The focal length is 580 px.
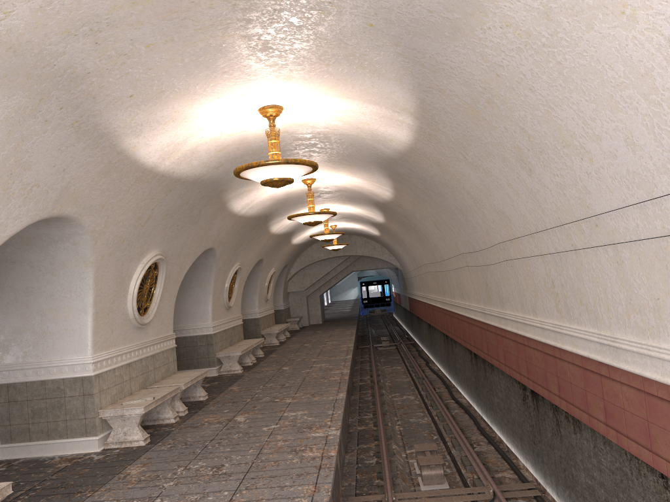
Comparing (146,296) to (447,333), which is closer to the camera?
(146,296)

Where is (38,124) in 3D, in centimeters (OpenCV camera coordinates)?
(-246, -105, 483)

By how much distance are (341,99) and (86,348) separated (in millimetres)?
4580

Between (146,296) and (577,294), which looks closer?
(577,294)

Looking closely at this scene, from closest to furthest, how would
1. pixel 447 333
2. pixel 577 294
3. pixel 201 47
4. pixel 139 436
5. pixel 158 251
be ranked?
pixel 201 47, pixel 577 294, pixel 139 436, pixel 158 251, pixel 447 333

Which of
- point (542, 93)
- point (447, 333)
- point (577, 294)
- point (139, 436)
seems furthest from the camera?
point (447, 333)

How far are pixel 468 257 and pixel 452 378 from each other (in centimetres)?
634

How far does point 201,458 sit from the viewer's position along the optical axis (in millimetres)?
6683

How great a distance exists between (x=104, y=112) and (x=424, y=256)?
11463 mm

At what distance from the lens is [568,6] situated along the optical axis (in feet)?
9.76

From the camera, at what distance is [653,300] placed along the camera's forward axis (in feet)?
12.8

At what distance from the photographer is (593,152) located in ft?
12.7

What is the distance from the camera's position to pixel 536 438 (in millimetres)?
7700

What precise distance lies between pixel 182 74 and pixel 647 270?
423 centimetres

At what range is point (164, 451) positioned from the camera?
716cm

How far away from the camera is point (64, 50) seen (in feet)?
14.0

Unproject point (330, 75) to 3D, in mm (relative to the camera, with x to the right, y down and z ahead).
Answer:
(-42, -1746, 5768)

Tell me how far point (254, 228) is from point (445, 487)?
8.13 meters

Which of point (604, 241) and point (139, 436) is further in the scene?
point (139, 436)

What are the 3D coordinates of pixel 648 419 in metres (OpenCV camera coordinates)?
(2.29, 1.24, 4.25)

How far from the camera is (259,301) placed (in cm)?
1977

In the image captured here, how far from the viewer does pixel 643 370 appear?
13.8 feet

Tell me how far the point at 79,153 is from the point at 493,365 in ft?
24.2
